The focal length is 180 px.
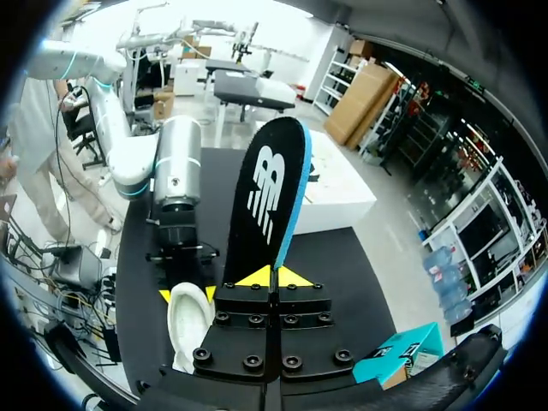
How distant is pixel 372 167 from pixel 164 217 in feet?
11.282

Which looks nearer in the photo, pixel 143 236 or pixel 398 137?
pixel 143 236

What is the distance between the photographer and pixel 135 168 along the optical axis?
0.886ft

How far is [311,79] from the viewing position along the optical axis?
406.9 cm

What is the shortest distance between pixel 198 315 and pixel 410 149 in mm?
5110

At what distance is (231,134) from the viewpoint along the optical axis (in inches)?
87.32

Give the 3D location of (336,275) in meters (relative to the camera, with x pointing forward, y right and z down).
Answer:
(0.452, 0.169, 0.202)

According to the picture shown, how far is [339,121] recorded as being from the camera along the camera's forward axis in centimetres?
314.3

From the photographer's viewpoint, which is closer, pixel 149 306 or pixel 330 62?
pixel 149 306

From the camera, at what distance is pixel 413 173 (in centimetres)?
351.0

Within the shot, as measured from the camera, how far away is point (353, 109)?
111.24 inches

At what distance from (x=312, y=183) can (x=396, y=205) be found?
2.501 m

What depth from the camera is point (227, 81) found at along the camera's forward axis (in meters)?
1.447

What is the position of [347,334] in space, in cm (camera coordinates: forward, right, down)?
(33.8, 17.9, 33.1)

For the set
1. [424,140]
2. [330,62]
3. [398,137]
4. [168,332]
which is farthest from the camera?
[330,62]

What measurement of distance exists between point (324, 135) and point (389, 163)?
147.35 inches

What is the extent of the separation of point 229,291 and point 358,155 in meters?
3.583

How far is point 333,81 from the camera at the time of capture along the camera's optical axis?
4088mm

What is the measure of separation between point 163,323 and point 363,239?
72.90 inches

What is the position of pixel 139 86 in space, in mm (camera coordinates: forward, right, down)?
(2569, -3026, -2572)

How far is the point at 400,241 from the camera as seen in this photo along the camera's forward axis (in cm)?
186.9

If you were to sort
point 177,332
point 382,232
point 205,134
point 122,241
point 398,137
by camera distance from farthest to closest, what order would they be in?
point 398,137 > point 205,134 > point 382,232 > point 122,241 > point 177,332

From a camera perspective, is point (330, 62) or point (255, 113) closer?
point (255, 113)
